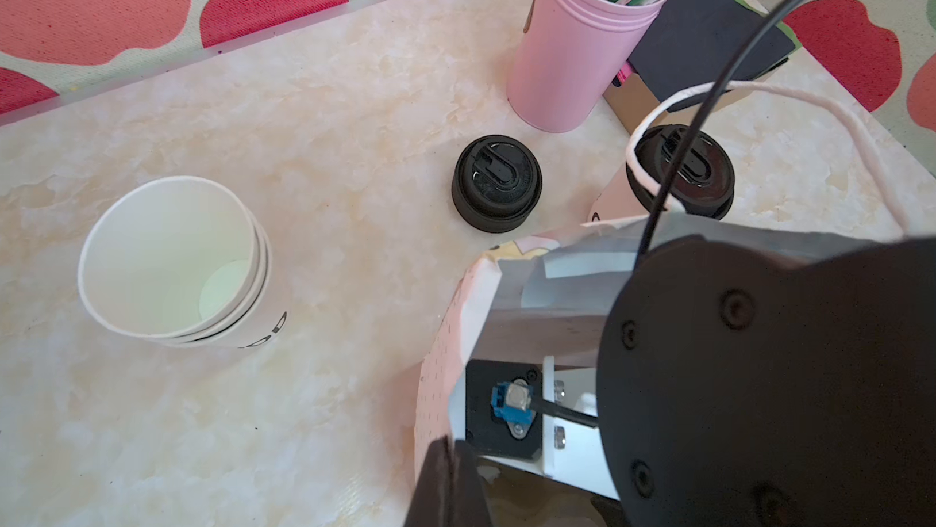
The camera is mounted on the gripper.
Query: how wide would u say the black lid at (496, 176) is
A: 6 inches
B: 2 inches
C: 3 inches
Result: C
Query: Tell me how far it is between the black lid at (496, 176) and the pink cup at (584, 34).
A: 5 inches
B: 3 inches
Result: A
